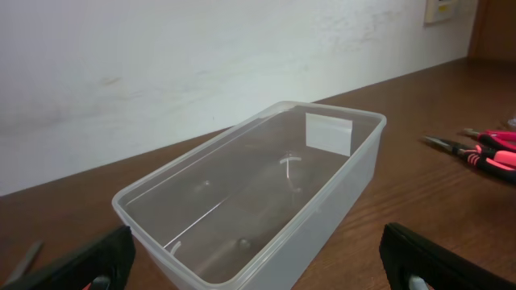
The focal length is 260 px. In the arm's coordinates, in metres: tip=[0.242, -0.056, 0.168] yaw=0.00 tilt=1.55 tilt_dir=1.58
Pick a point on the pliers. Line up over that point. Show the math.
Pliers: at (489, 160)
Going straight down, the gripper lands: below the image
Error right in the image ≈ 0.309 m
Error up in the image ≈ 0.251 m
Image right, in the arm's axes = (cos(yaw), sin(yaw)) = (cos(0.00), sin(0.00)) = (1.000, 0.000)
Image up, in the arm's axes = (-sin(yaw), cos(yaw)) = (0.000, 1.000)
Move = error right × image right + error up × image up = 0.309 × (1.000, 0.000) + 0.251 × (0.000, 1.000) = (0.309, 0.251) m
Goal = tip + move = (0.242, -0.056) + (0.309, 0.251) = (0.551, 0.195) m
Distance to move = √(0.309² + 0.251²) = 0.398 m
Lined up before moving (within 0.02 m)? 0.398 ≥ 0.02, so no
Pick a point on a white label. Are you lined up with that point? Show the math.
White label: at (328, 129)
Going straight down, the gripper lands: below the image
Error right in the image ≈ 0.096 m
Error up in the image ≈ 0.320 m
Image right, in the arm's axes = (cos(yaw), sin(yaw)) = (cos(0.00), sin(0.00)) = (1.000, 0.000)
Image up, in the arm's axes = (-sin(yaw), cos(yaw)) = (0.000, 1.000)
Move = error right × image right + error up × image up = 0.096 × (1.000, 0.000) + 0.320 × (0.000, 1.000) = (0.096, 0.320) m
Goal = tip + move = (0.242, -0.056) + (0.096, 0.320) = (0.338, 0.264) m
Distance to move = √(0.096² + 0.320²) = 0.334 m
Lined up (within 0.02 m)? 0.334 ≥ 0.02, so no
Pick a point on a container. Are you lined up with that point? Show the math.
Container: at (234, 213)
Going straight down, the gripper lands: below the image
Error right in the image ≈ -0.062 m
Error up in the image ≈ 0.221 m
Image right, in the arm's axes = (cos(yaw), sin(yaw)) = (cos(0.00), sin(0.00)) = (1.000, 0.000)
Image up, in the arm's axes = (-sin(yaw), cos(yaw)) = (0.000, 1.000)
Move = error right × image right + error up × image up = -0.062 × (1.000, 0.000) + 0.221 × (0.000, 1.000) = (-0.062, 0.221) m
Goal = tip + move = (0.242, -0.056) + (-0.062, 0.221) = (0.180, 0.165) m
Distance to move = √((-0.062)² + 0.221²) = 0.230 m
Lined up (within 0.02 m)? 0.230 ≥ 0.02, so no
